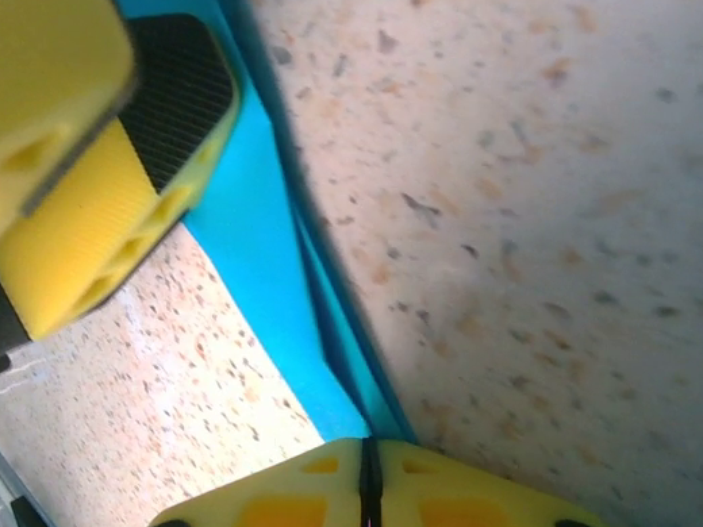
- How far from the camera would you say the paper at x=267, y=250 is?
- Seen from the camera, the paper at x=267, y=250 lies at a depth of 9.9 cm.
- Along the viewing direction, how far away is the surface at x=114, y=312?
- The surface at x=114, y=312 lies at roughly 16.9 cm from the camera.
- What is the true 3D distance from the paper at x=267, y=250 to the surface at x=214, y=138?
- The Euclidean distance from the paper at x=267, y=250 to the surface at x=214, y=138 measures 2.2 cm.
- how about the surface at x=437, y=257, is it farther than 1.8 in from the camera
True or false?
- True.
